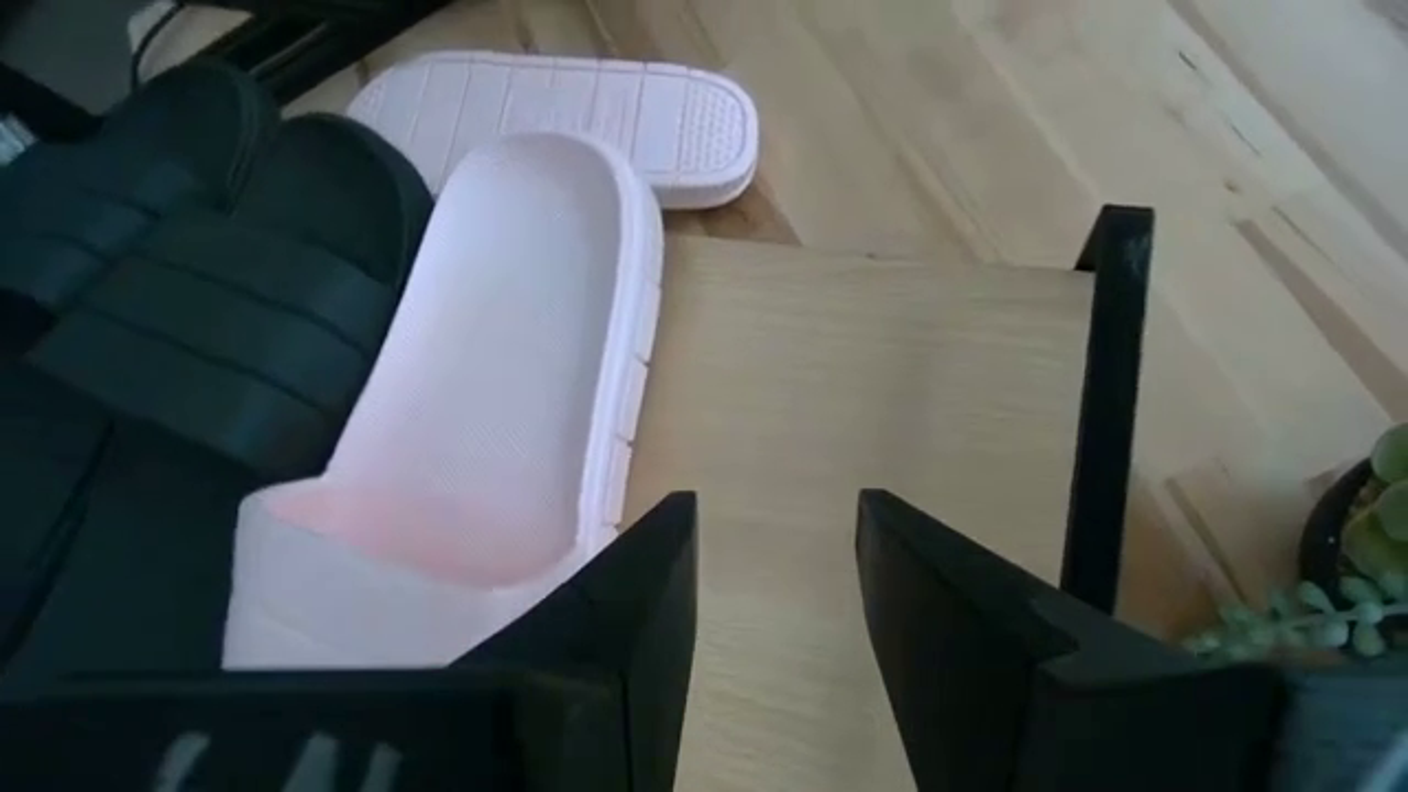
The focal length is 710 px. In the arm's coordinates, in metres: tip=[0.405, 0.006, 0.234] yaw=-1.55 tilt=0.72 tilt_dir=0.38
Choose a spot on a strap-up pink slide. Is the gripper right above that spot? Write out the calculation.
Strap-up pink slide: pixel (443, 449)
Spot straight below the gripper: (895, 589)
Gap right in the picture ≈ -0.114 m
Gap up in the picture ≈ 0.033 m
Picture right, in the arm's axes = (cos(yaw), sin(yaw)) = (cos(-1.55), sin(-1.55)) = (0.021, -1.000)
Picture up, in the arm's axes = (-sin(yaw), cos(yaw)) = (1.000, 0.021)
Move = gap right × picture right + gap up × picture up = -0.114 × (0.021, -1.000) + 0.033 × (1.000, 0.021) = (0.031, 0.115) m
Target = tip + move = (0.405, 0.006) + (0.031, 0.115) = (0.436, 0.121) m
Distance to move = √(0.031² + 0.115²) = 0.119 m
Lined up (within 0.02 m)? 0.119 ≥ 0.02, so no
